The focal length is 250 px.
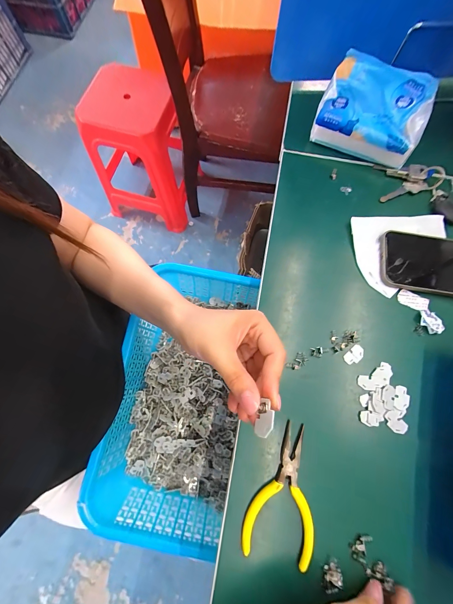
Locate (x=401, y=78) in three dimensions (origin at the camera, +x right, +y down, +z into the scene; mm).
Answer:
(225, -288, 327)

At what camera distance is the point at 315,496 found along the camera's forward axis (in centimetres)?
26.3

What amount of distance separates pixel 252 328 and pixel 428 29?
1.668 feet

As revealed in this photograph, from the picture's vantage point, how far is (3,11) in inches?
56.19

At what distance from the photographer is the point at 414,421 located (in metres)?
0.283

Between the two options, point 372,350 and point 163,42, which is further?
point 163,42

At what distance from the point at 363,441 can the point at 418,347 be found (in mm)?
131

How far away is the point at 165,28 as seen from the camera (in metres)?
0.538

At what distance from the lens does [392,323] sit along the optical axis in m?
0.315

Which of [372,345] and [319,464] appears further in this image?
[372,345]

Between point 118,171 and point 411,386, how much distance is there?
1.562m

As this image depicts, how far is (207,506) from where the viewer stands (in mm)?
366

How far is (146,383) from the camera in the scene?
15.99 inches

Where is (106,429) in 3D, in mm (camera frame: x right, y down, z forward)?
(-149, 158, 317)

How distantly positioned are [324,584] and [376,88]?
1.846 feet

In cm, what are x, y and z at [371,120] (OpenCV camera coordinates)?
(19.6, -24.6, 34.6)

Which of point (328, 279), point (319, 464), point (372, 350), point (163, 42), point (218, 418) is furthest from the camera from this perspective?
point (163, 42)

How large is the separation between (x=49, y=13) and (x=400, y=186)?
7.737ft

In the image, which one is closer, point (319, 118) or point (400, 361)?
point (400, 361)

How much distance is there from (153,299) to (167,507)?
30.2 cm

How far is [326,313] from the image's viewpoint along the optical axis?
318 millimetres

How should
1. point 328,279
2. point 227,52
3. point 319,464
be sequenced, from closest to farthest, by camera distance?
point 319,464 → point 328,279 → point 227,52

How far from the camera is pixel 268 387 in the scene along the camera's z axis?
0.639 ft
